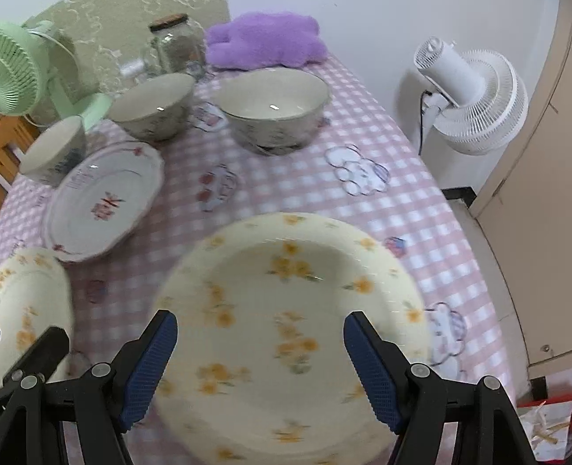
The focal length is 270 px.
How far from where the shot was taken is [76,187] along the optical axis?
28.0 cm

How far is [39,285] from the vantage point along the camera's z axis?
0.212 metres

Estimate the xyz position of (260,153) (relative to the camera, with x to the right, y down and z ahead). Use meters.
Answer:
(-0.029, -0.095, 0.318)

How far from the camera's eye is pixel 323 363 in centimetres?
18.7

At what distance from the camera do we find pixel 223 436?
135 mm

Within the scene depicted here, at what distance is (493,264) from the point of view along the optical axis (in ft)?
3.296

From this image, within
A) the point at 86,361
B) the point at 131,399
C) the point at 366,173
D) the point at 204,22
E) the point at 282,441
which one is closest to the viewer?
the point at 131,399

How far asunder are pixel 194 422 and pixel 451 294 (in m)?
0.238

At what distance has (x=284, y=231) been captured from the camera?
0.718 feet

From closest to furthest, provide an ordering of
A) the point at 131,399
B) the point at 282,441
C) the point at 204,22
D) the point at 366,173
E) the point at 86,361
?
the point at 131,399
the point at 282,441
the point at 86,361
the point at 366,173
the point at 204,22

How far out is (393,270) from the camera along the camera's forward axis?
0.197 metres

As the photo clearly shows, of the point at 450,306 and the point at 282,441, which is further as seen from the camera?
the point at 450,306

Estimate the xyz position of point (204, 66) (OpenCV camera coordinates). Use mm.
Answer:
(-147, -319, 434)

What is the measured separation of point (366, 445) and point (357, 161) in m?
0.284

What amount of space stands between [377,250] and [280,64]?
431 mm

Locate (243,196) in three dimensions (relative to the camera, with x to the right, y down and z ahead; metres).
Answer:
(-0.044, -0.038, 0.282)

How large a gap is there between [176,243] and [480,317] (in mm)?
310

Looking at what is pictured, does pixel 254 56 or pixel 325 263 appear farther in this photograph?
pixel 254 56

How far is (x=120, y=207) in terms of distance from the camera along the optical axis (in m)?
0.275

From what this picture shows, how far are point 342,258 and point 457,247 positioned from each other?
0.139 meters

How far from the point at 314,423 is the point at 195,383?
0.089 metres

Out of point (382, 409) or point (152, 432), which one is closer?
point (382, 409)

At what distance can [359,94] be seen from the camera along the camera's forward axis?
39.6cm
